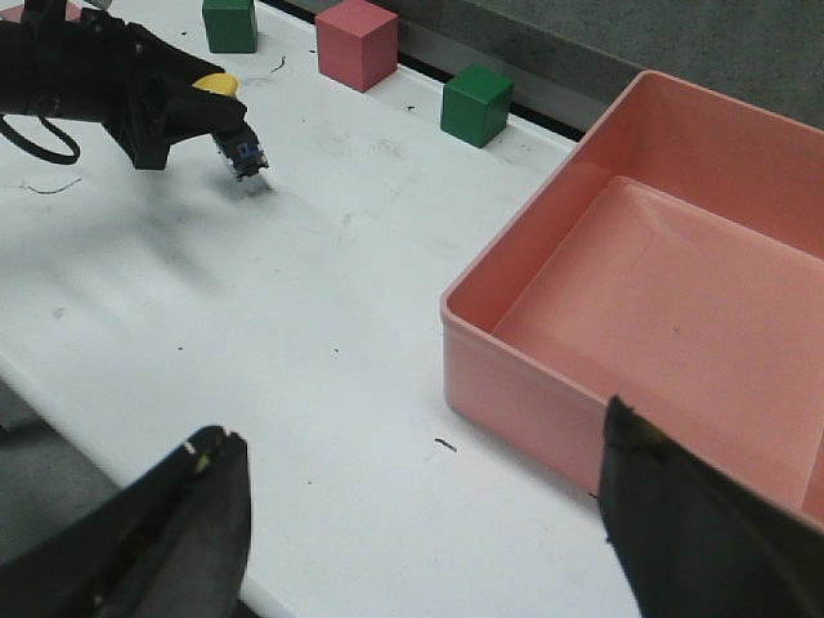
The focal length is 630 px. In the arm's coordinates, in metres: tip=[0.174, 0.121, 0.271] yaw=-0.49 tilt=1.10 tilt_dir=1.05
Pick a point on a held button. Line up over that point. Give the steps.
Held button: pixel (240, 148)
Where the gripper would land: below the image
Offset right in the image: about -0.125 m
Offset up in the image: about 0.365 m
Image right, in the arm's axes = (cos(yaw), sin(yaw)) = (cos(-0.49), sin(-0.49)) = (0.882, -0.471)
Image up, in the arm's axes = (-sin(yaw), cos(yaw)) = (0.471, 0.882)
Move = offset right * image right + offset up * image up = -0.125 * (0.882, -0.471) + 0.365 * (0.471, 0.882) = (0.062, 0.381) m
Goal = tip + move = (0.174, 0.121) + (0.062, 0.381) = (0.236, 0.502) m
Length of the move = sqrt(0.062^2 + 0.381^2) = 0.386 m
Lined up before the move (within 0.02 m)? 0.386 >= 0.02, so no
